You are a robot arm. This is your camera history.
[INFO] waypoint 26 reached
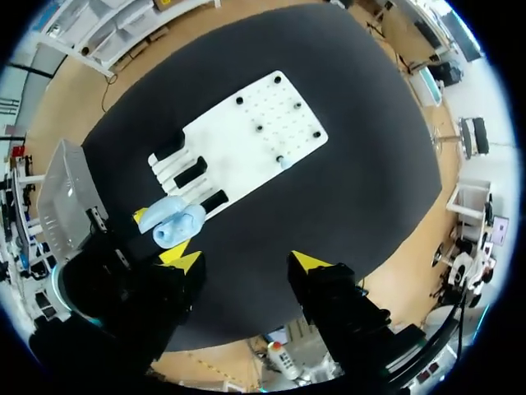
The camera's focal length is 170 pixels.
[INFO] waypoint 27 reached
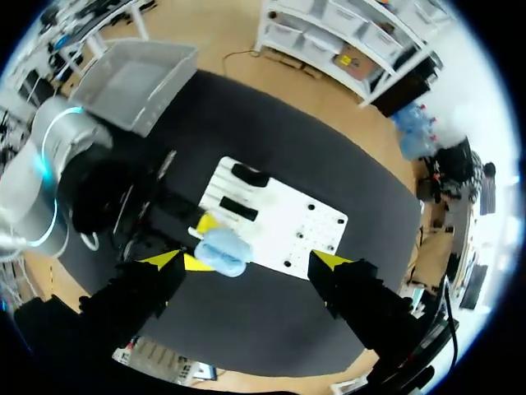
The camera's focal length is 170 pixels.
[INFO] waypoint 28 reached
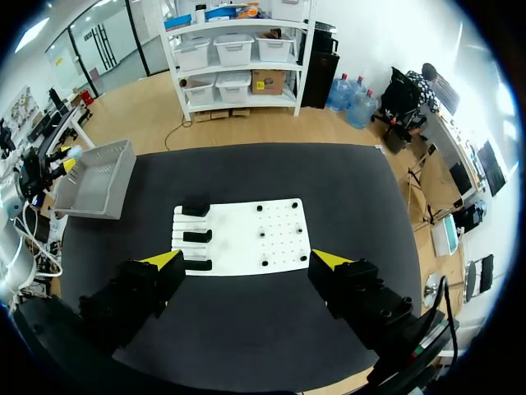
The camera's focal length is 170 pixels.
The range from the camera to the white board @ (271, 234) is 355 mm.
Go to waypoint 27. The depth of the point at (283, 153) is 349 mm.
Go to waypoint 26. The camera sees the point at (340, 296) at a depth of 61 mm.
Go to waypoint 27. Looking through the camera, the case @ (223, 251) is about 142 mm away.
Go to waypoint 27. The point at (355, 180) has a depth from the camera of 364 mm.
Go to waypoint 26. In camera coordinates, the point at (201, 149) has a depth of 280 mm.
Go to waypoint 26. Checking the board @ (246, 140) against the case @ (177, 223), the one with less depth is the case.
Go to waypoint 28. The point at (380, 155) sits 480 mm from the camera.
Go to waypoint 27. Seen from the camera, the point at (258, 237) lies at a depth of 315 mm.
